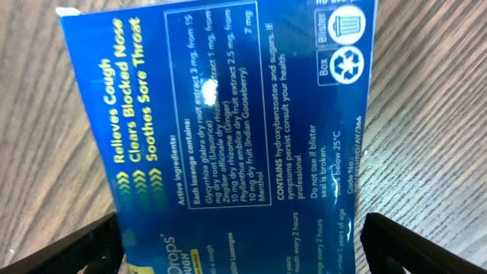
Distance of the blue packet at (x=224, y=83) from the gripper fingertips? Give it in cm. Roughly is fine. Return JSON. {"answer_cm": 6}
